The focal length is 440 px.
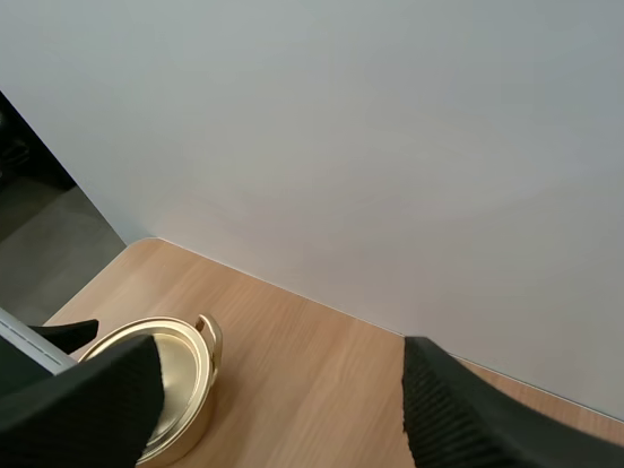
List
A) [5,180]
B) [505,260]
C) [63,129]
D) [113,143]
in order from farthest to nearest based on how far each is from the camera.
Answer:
[5,180] > [63,129] > [113,143] > [505,260]

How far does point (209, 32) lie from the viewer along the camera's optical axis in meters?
0.350

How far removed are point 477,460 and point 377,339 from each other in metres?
0.487

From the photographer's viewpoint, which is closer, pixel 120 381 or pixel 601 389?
pixel 120 381

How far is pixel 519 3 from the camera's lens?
8.70 inches

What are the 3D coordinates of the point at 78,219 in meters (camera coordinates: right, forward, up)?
(-1.084, 2.071, 0.066)

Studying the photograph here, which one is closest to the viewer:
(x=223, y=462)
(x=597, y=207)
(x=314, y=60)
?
(x=597, y=207)

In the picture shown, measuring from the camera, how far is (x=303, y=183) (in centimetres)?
42.6

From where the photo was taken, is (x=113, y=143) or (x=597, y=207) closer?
(x=597, y=207)

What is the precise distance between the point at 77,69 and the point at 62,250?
1.681 meters

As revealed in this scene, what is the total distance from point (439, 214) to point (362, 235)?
0.097m

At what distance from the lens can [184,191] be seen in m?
0.574

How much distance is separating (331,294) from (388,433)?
179 mm

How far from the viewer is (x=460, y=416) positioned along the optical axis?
0.256 ft

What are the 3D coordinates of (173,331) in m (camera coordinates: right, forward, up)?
(-0.163, 0.522, -0.115)

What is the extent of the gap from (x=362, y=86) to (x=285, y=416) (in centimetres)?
37.2

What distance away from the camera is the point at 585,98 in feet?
0.773

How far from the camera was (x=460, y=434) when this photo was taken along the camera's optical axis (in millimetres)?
78

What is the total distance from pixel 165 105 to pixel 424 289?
327mm

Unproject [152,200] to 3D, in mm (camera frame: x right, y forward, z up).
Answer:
(-234, 652, 49)

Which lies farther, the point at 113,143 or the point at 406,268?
the point at 113,143

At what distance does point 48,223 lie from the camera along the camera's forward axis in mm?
2107

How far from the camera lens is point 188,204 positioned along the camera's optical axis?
23.49 inches
